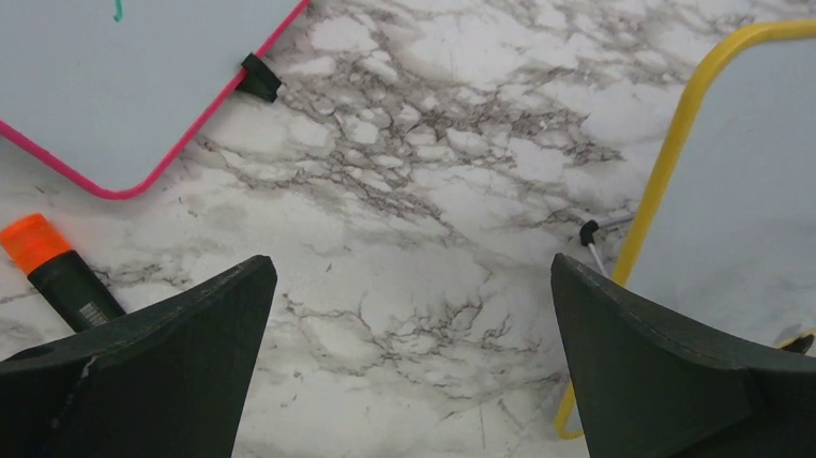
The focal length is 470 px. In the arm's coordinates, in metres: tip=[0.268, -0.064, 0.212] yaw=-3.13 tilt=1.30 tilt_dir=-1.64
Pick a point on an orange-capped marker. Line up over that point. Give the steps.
Orange-capped marker: pixel (56, 266)
Where the gripper would land: (341, 344)
Error right in the image ≈ -0.175 m
Error up in the image ≈ 0.037 m
Image right, in the arm's axes = (cos(yaw), sin(yaw)) = (cos(-3.13), sin(-3.13)) = (-1.000, -0.012)
Image up, in the arm's axes = (-sin(yaw), cos(yaw)) = (0.012, -1.000)
Move = error right * image right + error up * image up = -0.175 * (-1.000, -0.012) + 0.037 * (0.012, -1.000) = (0.175, -0.035) m
Goal = tip + move = (0.268, -0.064) + (0.175, -0.035) = (0.443, -0.099) m
Distance to move = sqrt(0.175^2 + (-0.035)^2) = 0.178 m
Lined up already (within 0.02 m)? 0.178 >= 0.02, so no
